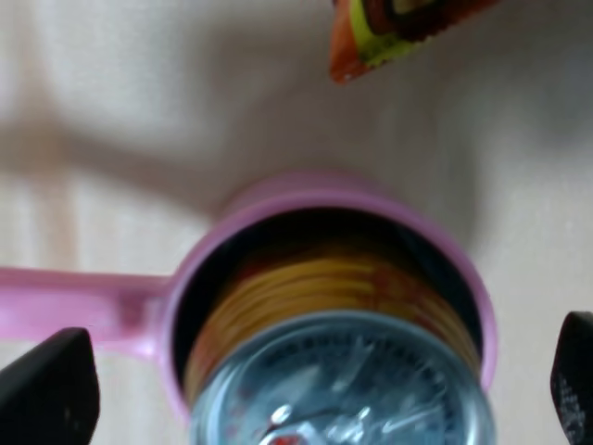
[request] Camera distance of the gold-yellow can located at x=315, y=287? (in cm) Leave out the unit.
[reply] 11.1
[request] Of the two, the point at x=251, y=429 and the point at x=514, y=186, which one is farther back?
[reply] point at x=514, y=186
[request] Give an estimate of the distance between the gold-yellow can located at x=315, y=287 and the point at x=87, y=294. (in cm) Leave out the unit.
[reply] 6.4
[request] Find the distance between the point at x=511, y=371 and the camera. (in cm) Leave out the unit.
[reply] 20.8
[request] Estimate how far from the lens the point at x=530, y=175 is. (in cm) Leave out the unit.
[reply] 18.6
[request] Please tell me the depth of the point at x=557, y=296 as seen from the camera. (in cm) Leave out the unit.
[reply] 19.9
